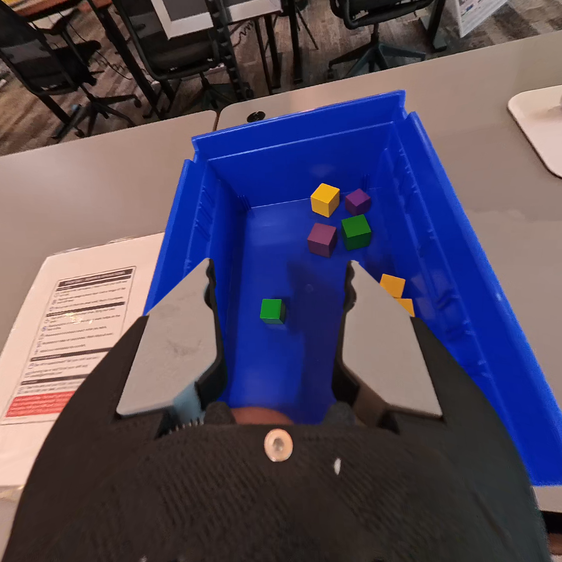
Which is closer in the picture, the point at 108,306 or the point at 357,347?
the point at 357,347

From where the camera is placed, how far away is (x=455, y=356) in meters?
0.154

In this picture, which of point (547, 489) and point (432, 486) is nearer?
point (432, 486)

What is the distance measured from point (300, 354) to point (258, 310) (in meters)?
0.065

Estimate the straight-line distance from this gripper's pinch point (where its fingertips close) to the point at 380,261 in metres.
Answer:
0.145

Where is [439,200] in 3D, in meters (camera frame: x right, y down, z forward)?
(0.111, -0.056, 0.165)

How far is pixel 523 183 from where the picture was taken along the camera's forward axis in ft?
0.854

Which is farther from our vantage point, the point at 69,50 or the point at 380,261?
the point at 69,50

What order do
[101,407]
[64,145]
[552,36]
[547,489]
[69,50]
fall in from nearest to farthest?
[101,407] → [547,489] → [552,36] → [64,145] → [69,50]

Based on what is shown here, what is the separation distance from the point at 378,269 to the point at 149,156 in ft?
1.488

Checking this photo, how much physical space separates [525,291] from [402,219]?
126 millimetres

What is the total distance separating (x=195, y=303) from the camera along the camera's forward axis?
9.4 centimetres

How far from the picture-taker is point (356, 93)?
39.7 cm

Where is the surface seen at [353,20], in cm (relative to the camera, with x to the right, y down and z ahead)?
(39.7, -142.0, 128.6)

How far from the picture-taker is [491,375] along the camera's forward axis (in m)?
0.127

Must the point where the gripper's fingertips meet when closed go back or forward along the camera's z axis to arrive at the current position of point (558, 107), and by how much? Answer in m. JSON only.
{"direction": "forward", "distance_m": 0.138}

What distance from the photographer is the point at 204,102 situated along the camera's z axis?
1.710 m

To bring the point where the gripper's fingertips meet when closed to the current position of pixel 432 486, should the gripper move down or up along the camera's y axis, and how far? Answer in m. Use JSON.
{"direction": "down", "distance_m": 0.053}

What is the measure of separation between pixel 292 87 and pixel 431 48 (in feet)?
3.412

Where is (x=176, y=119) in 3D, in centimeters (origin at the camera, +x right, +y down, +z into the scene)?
(-21.1, -32.6, 47.7)

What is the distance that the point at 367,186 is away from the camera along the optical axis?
0.292 metres

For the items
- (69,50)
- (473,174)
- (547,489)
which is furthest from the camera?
(69,50)

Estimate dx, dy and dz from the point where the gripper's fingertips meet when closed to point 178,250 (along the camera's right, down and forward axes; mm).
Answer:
(-87, -11, 47)

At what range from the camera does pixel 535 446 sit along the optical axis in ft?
0.343

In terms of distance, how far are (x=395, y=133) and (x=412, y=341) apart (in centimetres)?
22.8

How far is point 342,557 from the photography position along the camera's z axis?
0.121 feet

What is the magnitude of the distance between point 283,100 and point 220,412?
0.525 m
